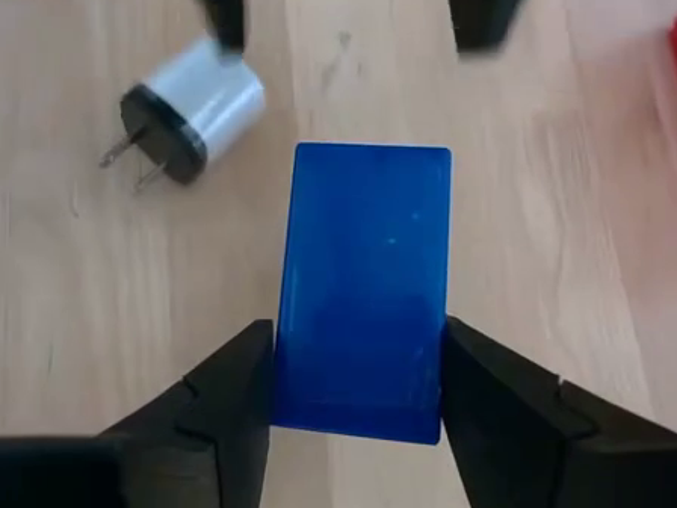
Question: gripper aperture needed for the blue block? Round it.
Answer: about 3 cm

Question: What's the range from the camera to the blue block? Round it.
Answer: about 10 cm

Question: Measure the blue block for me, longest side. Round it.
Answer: about 6 cm

